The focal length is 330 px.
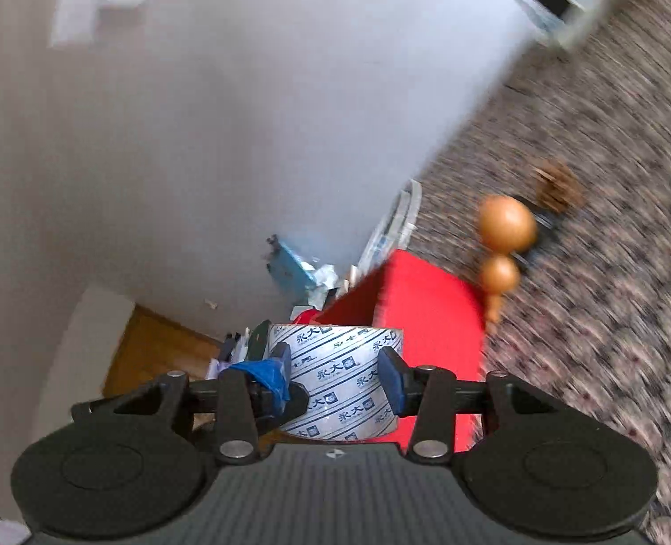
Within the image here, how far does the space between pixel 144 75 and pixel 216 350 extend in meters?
2.312

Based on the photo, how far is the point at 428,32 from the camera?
453mm

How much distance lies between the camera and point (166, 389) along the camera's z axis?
0.075 m

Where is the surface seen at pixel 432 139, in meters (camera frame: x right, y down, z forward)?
(0.205, -0.282, 0.644)

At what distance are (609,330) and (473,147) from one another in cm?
42.4

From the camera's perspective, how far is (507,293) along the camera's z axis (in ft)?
1.021

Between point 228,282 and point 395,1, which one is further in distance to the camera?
point 228,282

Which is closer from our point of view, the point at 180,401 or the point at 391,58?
the point at 180,401

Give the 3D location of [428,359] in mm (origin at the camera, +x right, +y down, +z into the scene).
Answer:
(78, 73, 266)

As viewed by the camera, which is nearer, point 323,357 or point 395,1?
point 323,357

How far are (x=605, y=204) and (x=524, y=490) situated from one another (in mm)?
281

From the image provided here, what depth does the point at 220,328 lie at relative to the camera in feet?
7.121

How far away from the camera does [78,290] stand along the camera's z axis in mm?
2072

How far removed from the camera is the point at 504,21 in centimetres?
38.2

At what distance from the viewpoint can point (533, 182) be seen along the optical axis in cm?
32.6

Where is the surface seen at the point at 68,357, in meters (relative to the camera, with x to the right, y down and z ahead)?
(-2.328, 0.736, 2.114)

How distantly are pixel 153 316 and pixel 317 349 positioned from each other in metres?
2.852

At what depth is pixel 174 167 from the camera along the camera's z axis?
3.045ft

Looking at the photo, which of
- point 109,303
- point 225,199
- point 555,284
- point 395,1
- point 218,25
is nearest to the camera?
point 555,284

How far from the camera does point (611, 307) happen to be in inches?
7.14

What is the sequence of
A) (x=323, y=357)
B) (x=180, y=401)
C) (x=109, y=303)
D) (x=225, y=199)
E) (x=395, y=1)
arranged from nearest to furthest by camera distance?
(x=180, y=401) → (x=323, y=357) → (x=395, y=1) → (x=225, y=199) → (x=109, y=303)

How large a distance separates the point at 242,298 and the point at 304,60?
4.018 ft

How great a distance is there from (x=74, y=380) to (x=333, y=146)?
2.905 metres
